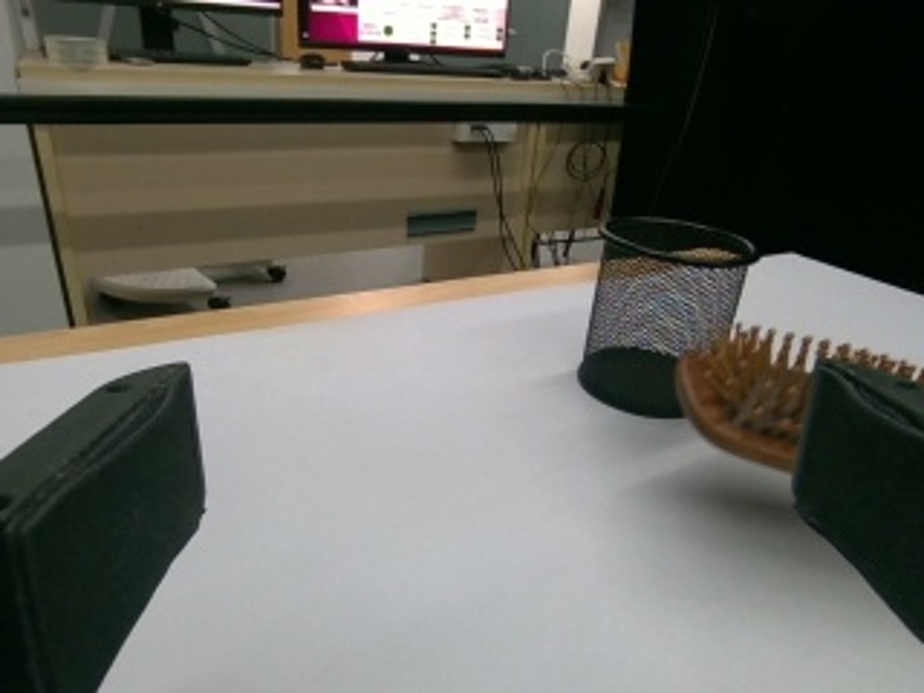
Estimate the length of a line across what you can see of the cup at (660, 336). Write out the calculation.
Real span ≈ 12.6 cm
Edges: (645, 413), (684, 220)
Span in pixels = sqrt((684 - 645)^2 + (413 - 220)^2) = 197 px
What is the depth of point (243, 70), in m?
1.36
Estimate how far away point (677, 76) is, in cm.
143.4
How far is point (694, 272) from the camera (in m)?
0.33
